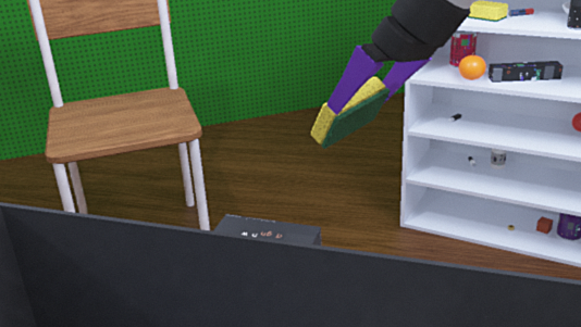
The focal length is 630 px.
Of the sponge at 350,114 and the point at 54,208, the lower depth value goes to the sponge at 350,114.
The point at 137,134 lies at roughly 5.9 ft from the camera.
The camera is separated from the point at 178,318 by 1.8 ft.
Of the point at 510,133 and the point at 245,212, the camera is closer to the point at 510,133.
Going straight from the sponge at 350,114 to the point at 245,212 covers 5.2 ft.
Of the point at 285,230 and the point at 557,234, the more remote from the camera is the point at 557,234.
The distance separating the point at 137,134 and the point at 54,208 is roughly 2.5 ft.
